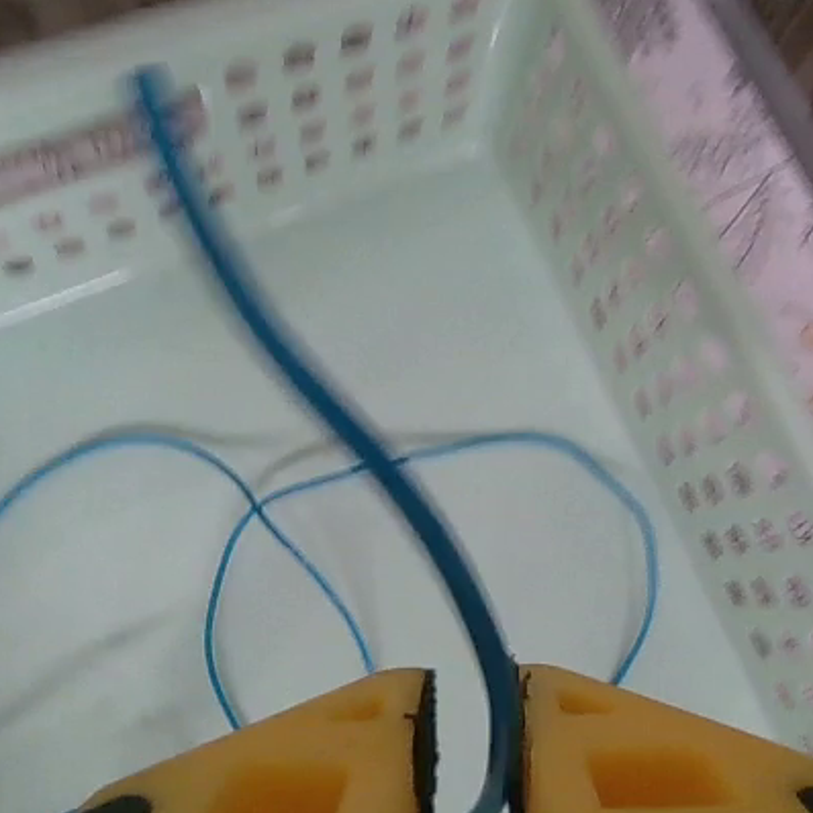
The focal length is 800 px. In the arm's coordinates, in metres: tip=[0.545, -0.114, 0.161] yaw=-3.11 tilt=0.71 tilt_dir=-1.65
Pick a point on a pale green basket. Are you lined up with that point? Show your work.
Pale green basket: at (617, 178)
Going straight down, the gripper lands at: (419, 654)
Offset right in the image: about 0.049 m
Offset up in the image: about 0.117 m
Image right, in the arm's axes = (cos(yaw), sin(yaw)) = (cos(-3.11), sin(-3.11)) = (-1.000, -0.032)
Image up, in the arm's axes = (-sin(yaw), cos(yaw)) = (0.032, -1.000)
Move = offset right * image right + offset up * image up = 0.049 * (-1.000, -0.032) + 0.117 * (0.032, -1.000) = (-0.045, -0.119) m
Target = tip + move = (0.545, -0.114) + (-0.045, -0.119) = (0.500, -0.233) m
Length of the move = sqrt((-0.045)^2 + (-0.119)^2) = 0.127 m
Lined up (within 0.02 m)? 0.127 >= 0.02, so no
